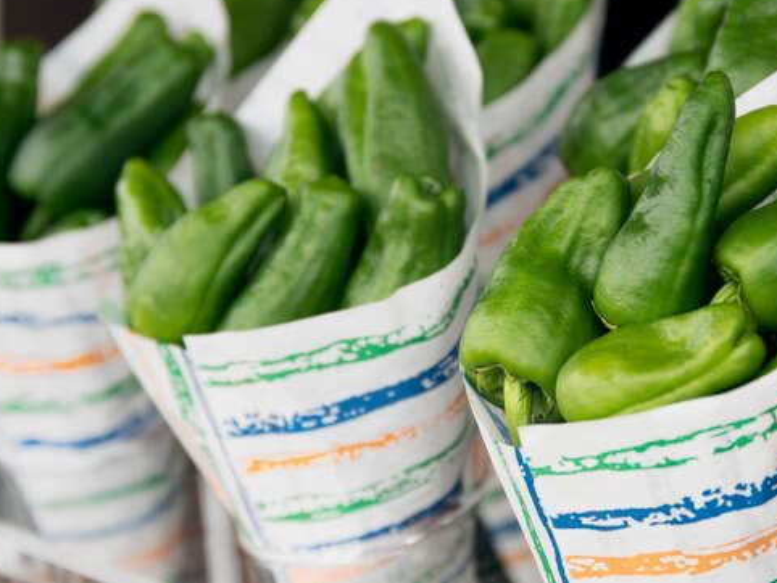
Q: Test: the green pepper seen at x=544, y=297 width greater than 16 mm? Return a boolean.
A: True
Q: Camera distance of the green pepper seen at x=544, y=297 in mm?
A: 600 mm.
